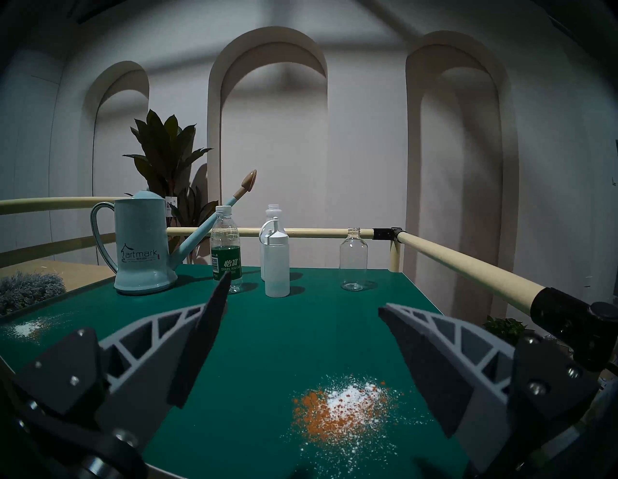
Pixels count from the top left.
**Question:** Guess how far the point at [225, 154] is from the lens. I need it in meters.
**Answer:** 1.704 m

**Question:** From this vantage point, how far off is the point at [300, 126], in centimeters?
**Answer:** 162.3 cm

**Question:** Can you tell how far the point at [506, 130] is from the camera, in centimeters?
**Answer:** 141.1 cm

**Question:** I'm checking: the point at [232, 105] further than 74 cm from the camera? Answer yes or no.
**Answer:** yes

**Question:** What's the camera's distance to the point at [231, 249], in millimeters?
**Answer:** 483 mm

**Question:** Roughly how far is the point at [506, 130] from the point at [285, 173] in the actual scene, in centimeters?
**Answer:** 162.5 cm

